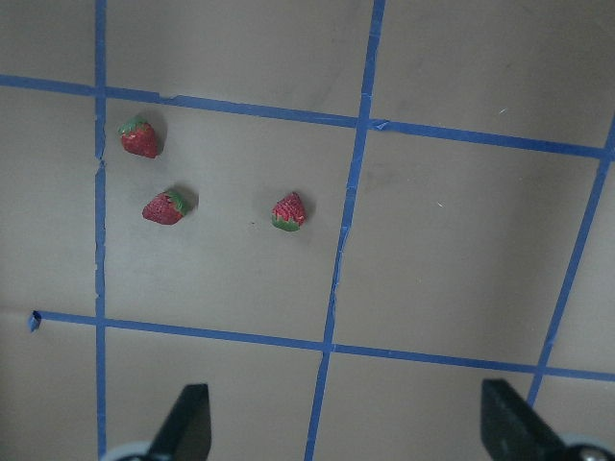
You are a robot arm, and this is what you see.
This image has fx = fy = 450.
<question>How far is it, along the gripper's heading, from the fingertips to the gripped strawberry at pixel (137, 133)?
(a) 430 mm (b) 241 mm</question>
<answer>b</answer>
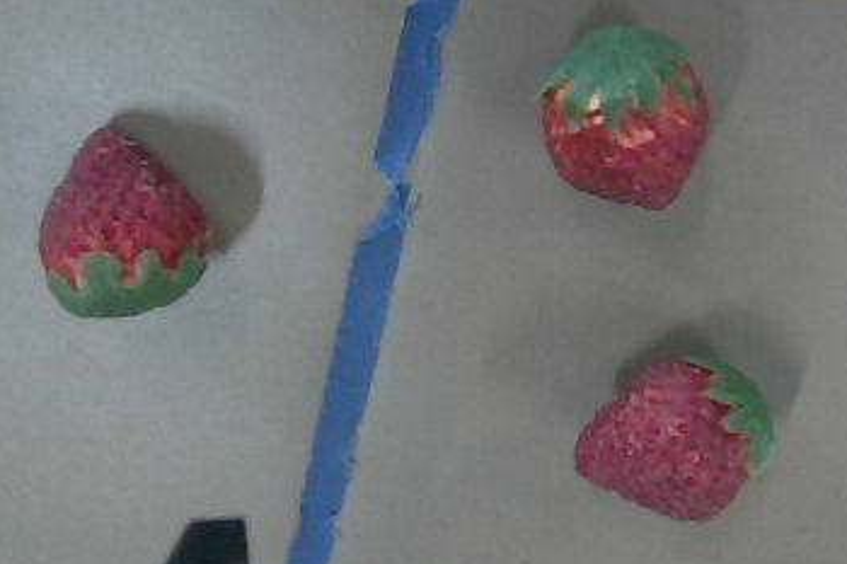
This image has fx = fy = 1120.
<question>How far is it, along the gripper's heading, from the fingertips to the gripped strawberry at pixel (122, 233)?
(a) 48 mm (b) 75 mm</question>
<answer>a</answer>
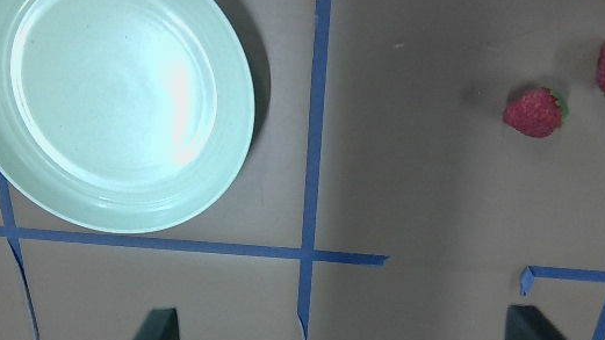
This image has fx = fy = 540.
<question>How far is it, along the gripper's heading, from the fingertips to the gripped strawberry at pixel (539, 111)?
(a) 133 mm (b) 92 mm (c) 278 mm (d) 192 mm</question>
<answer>d</answer>
